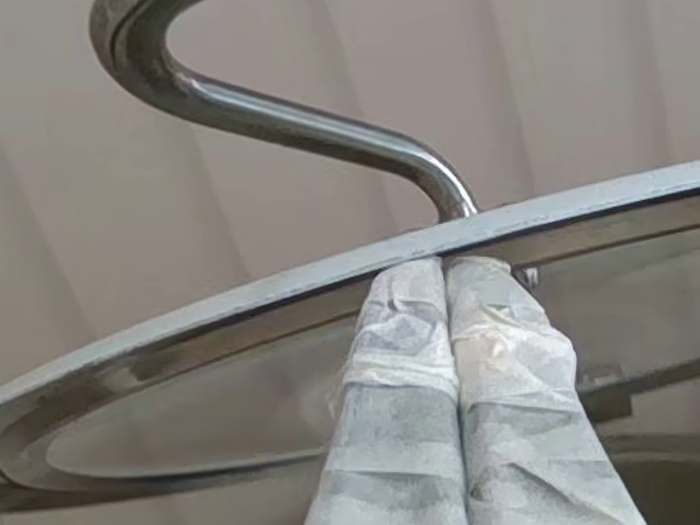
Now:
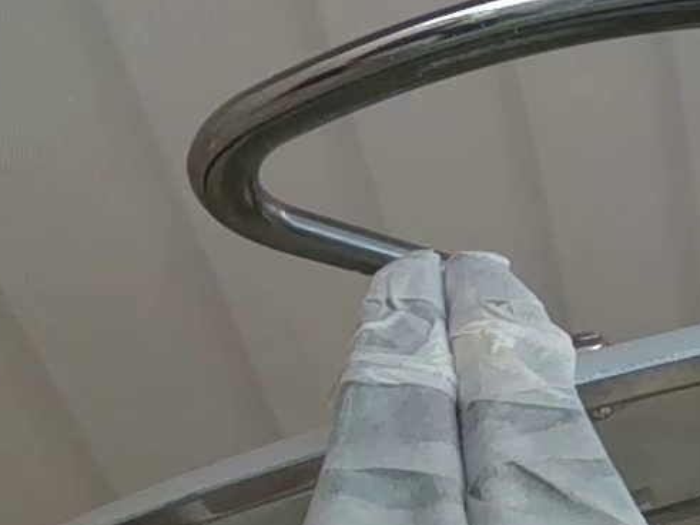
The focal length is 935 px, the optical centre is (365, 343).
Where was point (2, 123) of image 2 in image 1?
[46, 45]
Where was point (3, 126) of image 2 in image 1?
[47, 47]
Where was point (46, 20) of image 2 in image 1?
out of view
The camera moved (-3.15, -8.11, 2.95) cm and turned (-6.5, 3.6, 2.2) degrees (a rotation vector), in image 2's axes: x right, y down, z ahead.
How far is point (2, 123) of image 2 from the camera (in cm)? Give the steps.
Match in image 1: (46, 45)
Lens distortion: small
With the camera's turn undone = (46, 45) rotated by (6.5, -3.6, -2.2) degrees = (-51, -71)
Disparity in y = -71 - 123 = -194 px
Pixels from centre = -71 - 343 = -414 px
Depth = (focal length * move down - pixels from centre * move ahead) / disparity = (935 * (-8.11) - (-414) * 2.95) / (-194) = (-7582.85 - (-1221.3)) / (-194) = -6361.55 / (-194) = 32.8 cm
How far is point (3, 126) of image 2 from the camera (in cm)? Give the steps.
Match in image 1: (47, 47)
Lens distortion: small
With the camera's turn undone = (47, 47) rotated by (6.5, -3.6, -2.2) degrees = (-50, -69)
Disparity in y = -69 - 126 = -195 px
Pixels from centre = -69 - 343 = -412 px
Depth = (focal length * move down - pixels from centre * move ahead) / disparity = (935 * (-8.11) - (-412) * 2.95) / (-195) = (-7582.85 - (-1215.4)) / (-195) = -6367.45 / (-195) = 32.7 cm
